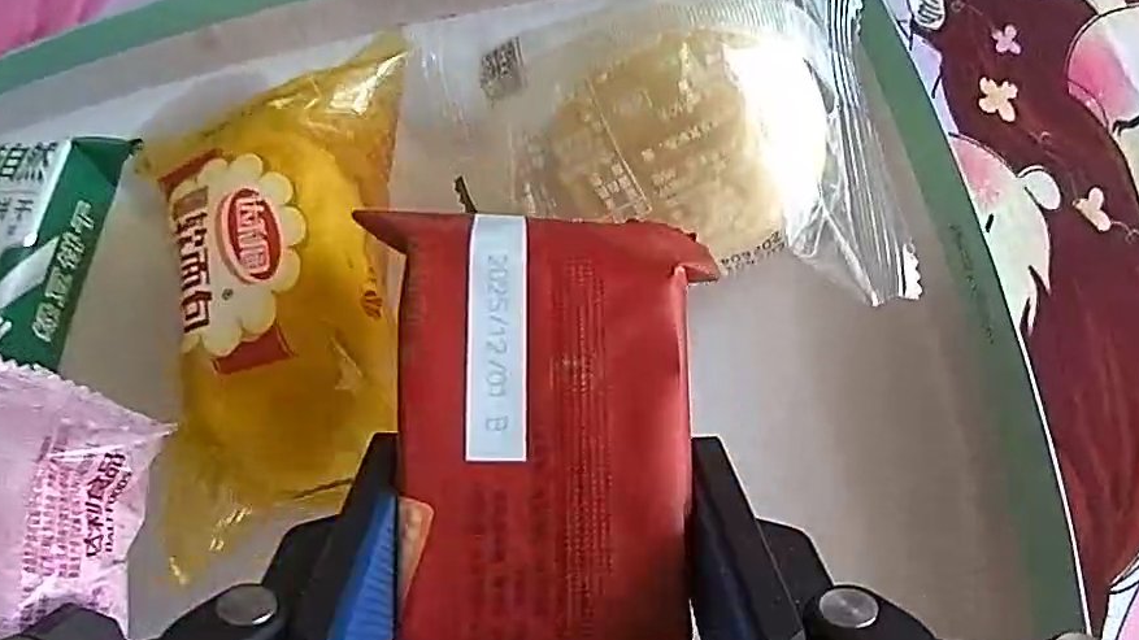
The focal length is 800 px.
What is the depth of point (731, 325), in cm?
16.9
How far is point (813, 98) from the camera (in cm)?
14.2
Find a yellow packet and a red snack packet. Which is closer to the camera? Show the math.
Yellow packet: at (287, 347), depth ≈ 13.1 cm
Red snack packet: at (539, 335), depth ≈ 10.8 cm
Comparison: 10.8 < 13.1
Closer to the camera: red snack packet
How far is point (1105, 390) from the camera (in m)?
0.150
